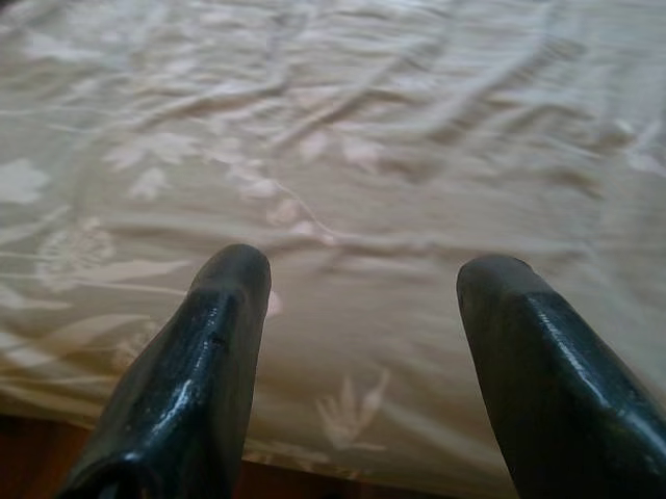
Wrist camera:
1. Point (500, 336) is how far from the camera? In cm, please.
7.9 centimeters.
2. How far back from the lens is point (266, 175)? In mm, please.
336 millimeters.
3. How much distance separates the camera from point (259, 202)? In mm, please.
326 millimeters.
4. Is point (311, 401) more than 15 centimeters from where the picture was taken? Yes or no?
Yes.
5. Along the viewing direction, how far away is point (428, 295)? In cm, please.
29.9 centimeters.
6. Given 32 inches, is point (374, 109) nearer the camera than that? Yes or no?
Yes.
